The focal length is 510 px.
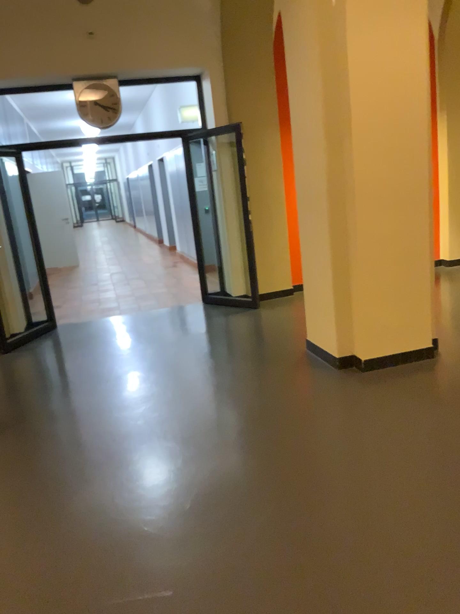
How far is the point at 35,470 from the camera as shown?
9.29 feet

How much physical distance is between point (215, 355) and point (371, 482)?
2.17 metres

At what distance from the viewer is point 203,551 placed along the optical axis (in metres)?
2.04

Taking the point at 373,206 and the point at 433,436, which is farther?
the point at 373,206

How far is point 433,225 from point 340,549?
2.41m

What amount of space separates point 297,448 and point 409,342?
1.42 meters

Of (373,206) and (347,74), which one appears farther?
(373,206)

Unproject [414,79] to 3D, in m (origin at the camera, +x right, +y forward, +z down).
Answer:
(1.20, 3.32, -1.43)

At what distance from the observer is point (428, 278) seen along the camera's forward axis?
365 centimetres

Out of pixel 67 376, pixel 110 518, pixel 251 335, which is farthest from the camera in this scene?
pixel 251 335

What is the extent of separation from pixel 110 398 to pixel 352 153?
2361 mm

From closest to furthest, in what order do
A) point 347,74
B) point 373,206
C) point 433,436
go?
point 433,436 < point 347,74 < point 373,206

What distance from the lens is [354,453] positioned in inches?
103

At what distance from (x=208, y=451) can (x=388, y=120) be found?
2.35 meters

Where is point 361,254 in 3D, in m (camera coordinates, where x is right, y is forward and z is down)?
(0.90, 3.47, -0.31)

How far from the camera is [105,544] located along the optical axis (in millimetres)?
2141

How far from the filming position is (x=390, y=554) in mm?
1912

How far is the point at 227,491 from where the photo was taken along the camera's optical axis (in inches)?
95.0

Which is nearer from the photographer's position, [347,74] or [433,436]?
[433,436]

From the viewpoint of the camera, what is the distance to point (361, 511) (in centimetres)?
217

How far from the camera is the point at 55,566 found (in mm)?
2047

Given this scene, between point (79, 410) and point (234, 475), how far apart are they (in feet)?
4.82

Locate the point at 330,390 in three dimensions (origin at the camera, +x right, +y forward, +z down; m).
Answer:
(0.67, 3.38, 0.60)
